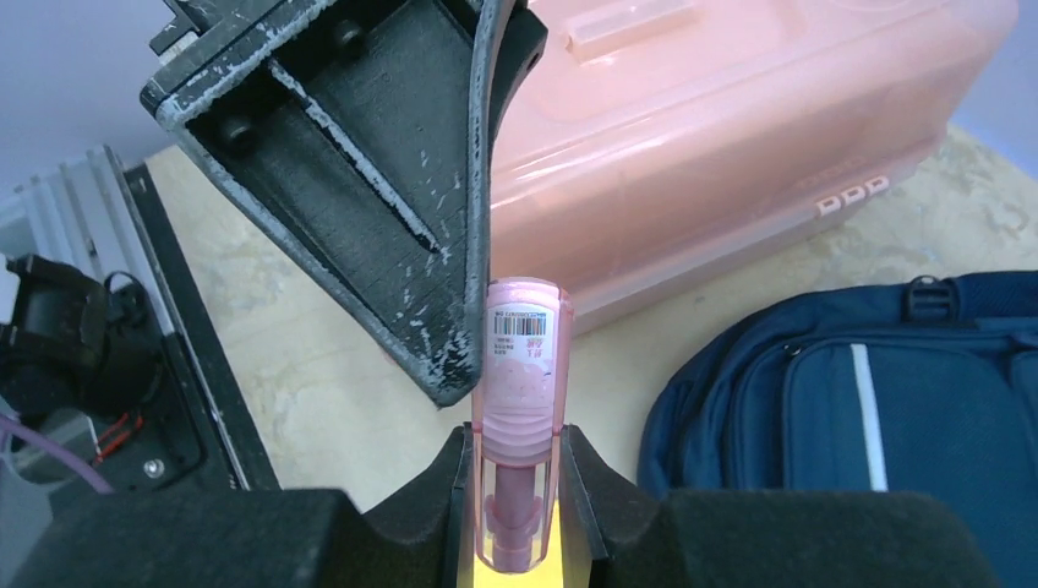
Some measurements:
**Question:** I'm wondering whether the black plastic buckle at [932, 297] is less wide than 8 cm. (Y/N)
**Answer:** Y

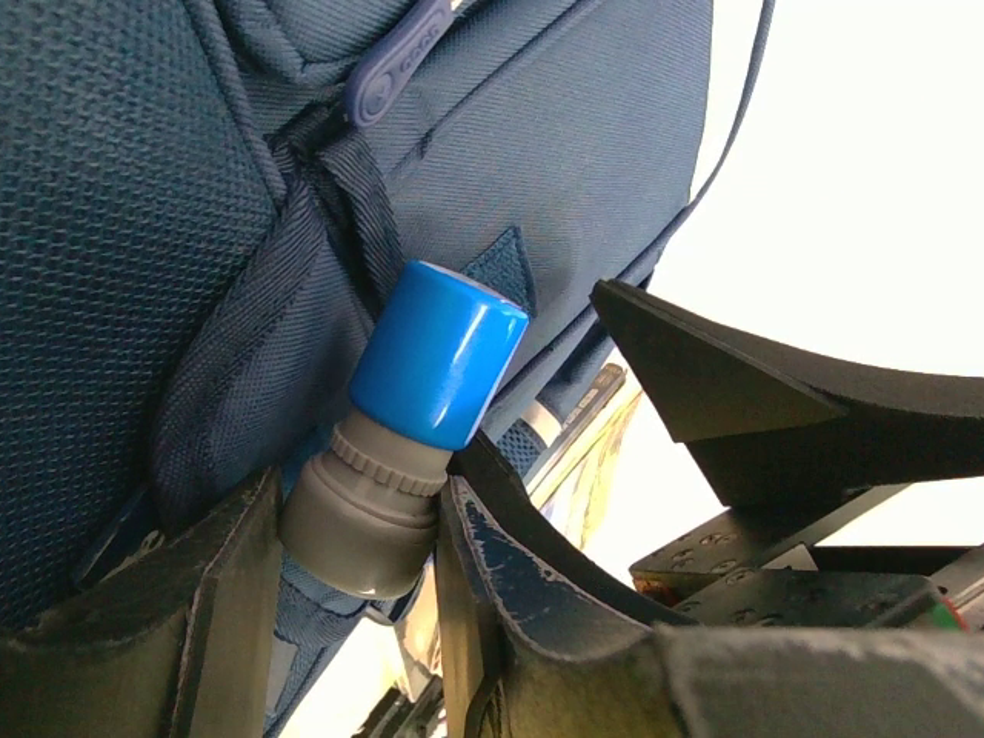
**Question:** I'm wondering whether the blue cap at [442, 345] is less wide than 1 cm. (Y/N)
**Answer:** N

